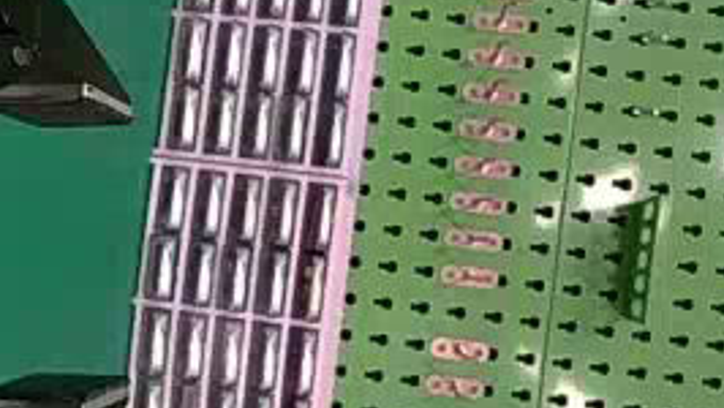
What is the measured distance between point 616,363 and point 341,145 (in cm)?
46.3

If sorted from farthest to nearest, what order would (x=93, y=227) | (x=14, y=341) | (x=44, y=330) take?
(x=93, y=227)
(x=44, y=330)
(x=14, y=341)

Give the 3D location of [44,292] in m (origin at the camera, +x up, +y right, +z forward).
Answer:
(-0.076, -0.269, 0.501)

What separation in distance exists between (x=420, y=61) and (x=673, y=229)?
1.339 ft

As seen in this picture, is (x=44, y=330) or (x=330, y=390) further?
(x=330, y=390)

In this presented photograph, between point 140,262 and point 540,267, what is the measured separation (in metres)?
0.500

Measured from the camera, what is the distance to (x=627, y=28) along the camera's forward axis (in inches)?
31.37

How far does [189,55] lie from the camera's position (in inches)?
26.66

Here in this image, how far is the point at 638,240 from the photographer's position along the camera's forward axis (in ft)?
2.419

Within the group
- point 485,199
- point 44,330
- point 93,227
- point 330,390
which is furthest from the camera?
point 485,199

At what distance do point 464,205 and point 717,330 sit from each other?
0.372 m

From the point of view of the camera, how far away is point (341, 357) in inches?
31.01

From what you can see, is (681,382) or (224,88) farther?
(681,382)

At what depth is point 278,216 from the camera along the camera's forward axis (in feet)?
2.143

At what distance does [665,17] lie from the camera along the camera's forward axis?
2.605 ft

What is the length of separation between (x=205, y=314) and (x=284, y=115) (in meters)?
0.238

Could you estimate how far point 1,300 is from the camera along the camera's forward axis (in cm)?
44.8

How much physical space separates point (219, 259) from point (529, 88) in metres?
0.465

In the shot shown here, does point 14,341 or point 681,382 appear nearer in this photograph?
point 14,341

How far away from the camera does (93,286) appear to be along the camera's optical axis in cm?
57.8

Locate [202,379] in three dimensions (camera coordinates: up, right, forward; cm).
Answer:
(-19.7, -17.7, 64.7)

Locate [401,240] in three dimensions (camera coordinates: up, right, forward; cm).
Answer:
(-5.1, 5.4, 79.5)

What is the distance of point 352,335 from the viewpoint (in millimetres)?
789
